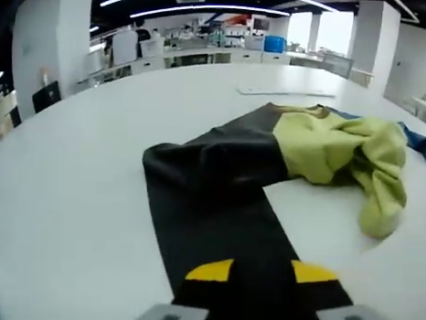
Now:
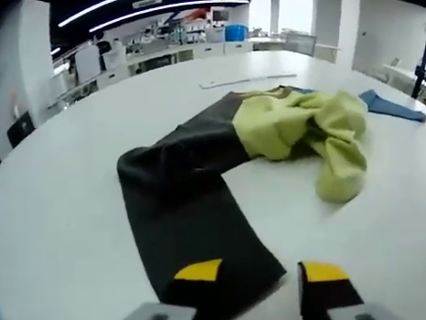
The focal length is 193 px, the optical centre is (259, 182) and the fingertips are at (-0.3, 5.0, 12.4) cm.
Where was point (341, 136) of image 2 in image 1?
[389, 171]
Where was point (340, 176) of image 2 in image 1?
[387, 213]
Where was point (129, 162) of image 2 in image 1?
[157, 157]
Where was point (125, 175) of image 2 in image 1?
[152, 169]
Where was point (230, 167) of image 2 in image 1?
[268, 183]
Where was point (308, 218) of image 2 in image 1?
[348, 250]
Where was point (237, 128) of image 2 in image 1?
[281, 143]
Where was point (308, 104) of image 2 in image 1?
[354, 130]
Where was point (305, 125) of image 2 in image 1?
[353, 153]
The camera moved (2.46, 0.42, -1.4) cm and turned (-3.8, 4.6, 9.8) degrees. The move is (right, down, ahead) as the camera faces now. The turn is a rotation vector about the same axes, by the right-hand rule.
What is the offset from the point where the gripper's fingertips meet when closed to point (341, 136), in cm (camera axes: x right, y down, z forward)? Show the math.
Match in image 1: (389, 171)
Lens distortion: too large to triangulate
Depth ≈ 17.4 cm
Right of the camera ≈ 8.1 cm
Down from the camera ≈ -4.5 cm
Offset = (right, down, depth) - fingertips = (8.1, -4.5, 17.4) - (-0.3, 5.0, 12.4) = (8.4, -9.5, 5.0) cm
Between the fingers? no
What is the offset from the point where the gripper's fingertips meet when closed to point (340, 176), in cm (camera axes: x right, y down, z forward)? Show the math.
Match in image 1: (387, 213)
Lens distortion: too large to triangulate
Depth ≈ 16.2 cm
Right of the camera ≈ 7.3 cm
Down from the camera ≈ -0.5 cm
Offset = (right, down, depth) - fingertips = (7.3, -0.5, 16.2) - (-0.3, 5.0, 12.4) = (7.6, -5.5, 3.8) cm
Between the fingers? no
